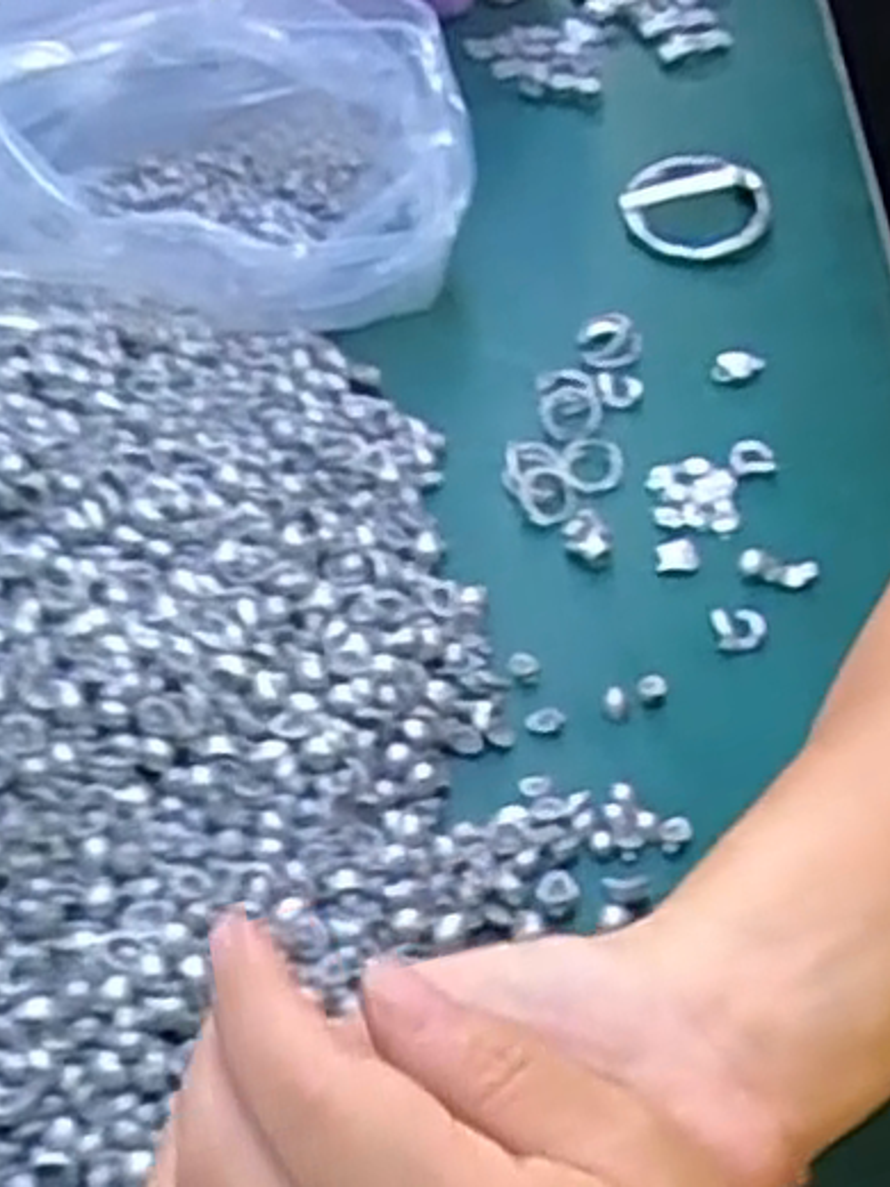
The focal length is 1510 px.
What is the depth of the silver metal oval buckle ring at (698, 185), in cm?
62.2
